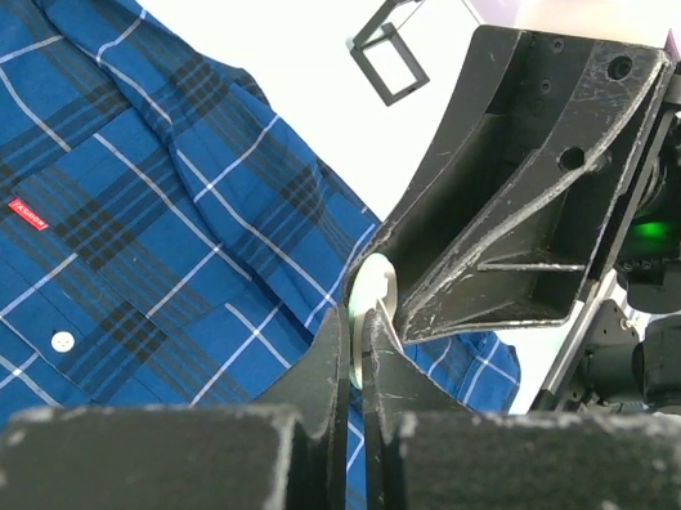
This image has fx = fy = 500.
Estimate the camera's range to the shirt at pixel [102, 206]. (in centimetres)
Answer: 35.2 centimeters
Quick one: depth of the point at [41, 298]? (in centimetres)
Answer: 32.1 centimeters
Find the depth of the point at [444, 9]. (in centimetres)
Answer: 60.2 centimeters
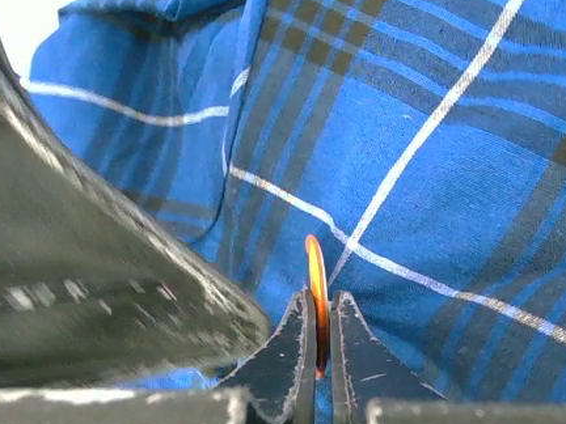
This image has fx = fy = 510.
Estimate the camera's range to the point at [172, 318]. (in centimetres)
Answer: 12.8 centimeters
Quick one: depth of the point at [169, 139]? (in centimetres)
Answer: 20.4 centimeters
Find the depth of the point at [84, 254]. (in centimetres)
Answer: 11.9 centimeters
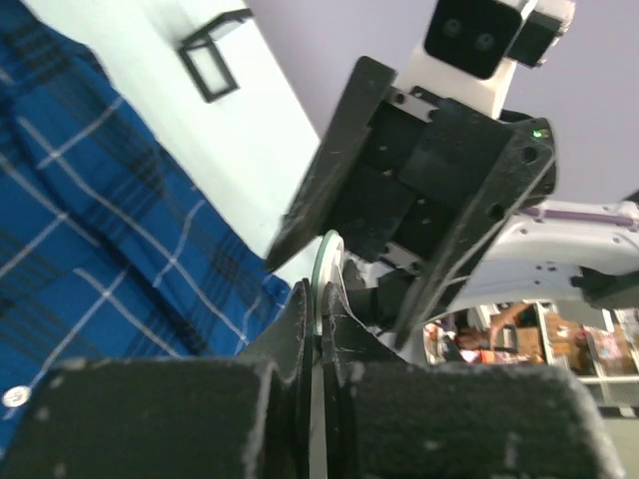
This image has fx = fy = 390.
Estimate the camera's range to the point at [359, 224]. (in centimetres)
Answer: 22.8 centimeters
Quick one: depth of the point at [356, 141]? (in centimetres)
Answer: 19.6 centimeters
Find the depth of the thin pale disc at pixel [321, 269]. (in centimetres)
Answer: 14.5 centimeters
